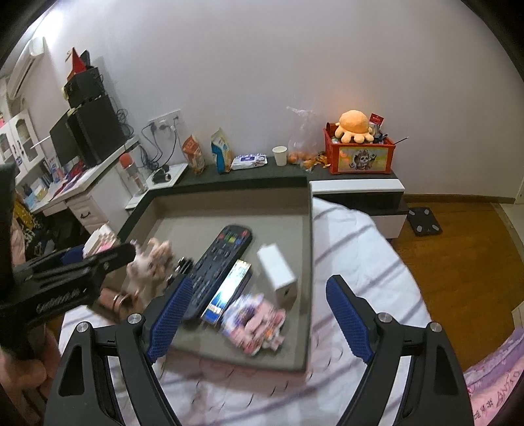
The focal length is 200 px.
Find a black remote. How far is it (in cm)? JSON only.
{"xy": [223, 259], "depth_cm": 24.3}
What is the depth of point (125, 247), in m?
0.148
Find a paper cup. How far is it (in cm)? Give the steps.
Location: (280, 156)
Endpoints: (280, 145), (280, 166)
Apparent size = 166 - 145 = 21 px
True size ≈ 10.8 cm
Depth = focal length * true size / apparent size = 200 * 10.8 / 21 = 102.9 cm
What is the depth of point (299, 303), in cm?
20.1
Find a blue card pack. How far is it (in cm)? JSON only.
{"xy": [229, 288], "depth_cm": 21.2}
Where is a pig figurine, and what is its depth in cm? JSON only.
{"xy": [151, 262], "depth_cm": 22.9}
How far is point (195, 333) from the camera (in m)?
0.193
